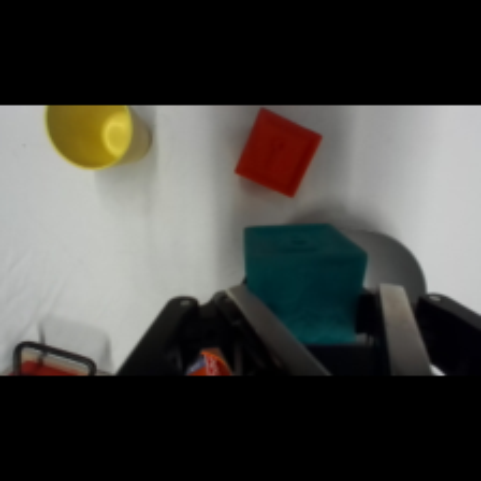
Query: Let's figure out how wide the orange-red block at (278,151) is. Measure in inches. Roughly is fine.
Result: The true width of the orange-red block at (278,151) is 2in.
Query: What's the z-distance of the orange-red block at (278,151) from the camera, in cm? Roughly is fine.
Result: In camera coordinates, the orange-red block at (278,151) has a depth of 21cm.
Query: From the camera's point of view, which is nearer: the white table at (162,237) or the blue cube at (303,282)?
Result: Of the blue cube at (303,282) and the white table at (162,237), the one nearer the lens is the blue cube.
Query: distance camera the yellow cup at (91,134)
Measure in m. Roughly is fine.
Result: In camera coordinates, the yellow cup at (91,134) has a depth of 0.29m.
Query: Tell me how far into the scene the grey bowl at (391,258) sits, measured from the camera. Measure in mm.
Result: The depth of the grey bowl at (391,258) is 301mm.
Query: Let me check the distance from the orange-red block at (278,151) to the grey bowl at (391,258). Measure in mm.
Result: In the real scene, the orange-red block at (278,151) and the grey bowl at (391,258) are separated by 195mm, point to point.
